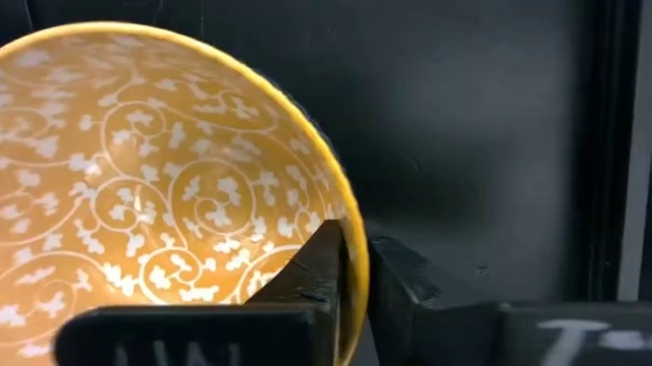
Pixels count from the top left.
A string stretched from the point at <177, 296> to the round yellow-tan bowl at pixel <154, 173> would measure 5 cm.
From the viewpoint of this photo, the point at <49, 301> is 11 cm away.
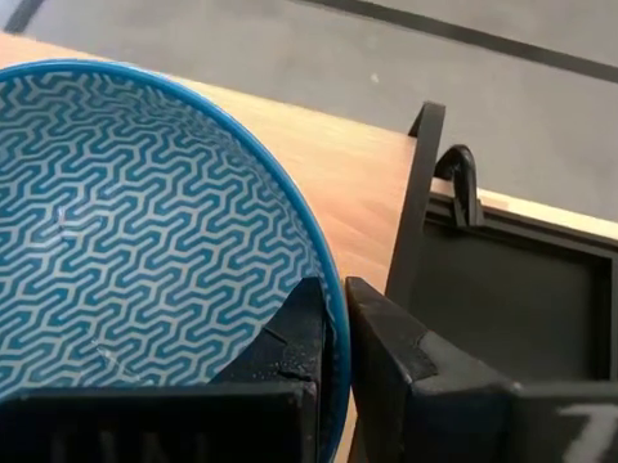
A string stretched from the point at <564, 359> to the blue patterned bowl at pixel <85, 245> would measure 38 cm.
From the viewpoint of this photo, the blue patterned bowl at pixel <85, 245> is 11 cm away.
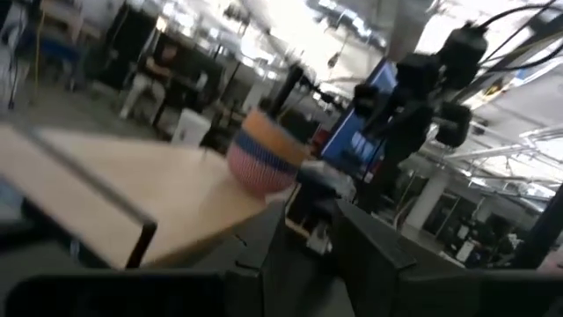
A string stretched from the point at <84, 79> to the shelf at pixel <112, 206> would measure 461 cm.
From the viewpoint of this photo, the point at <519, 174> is 472 cm away.
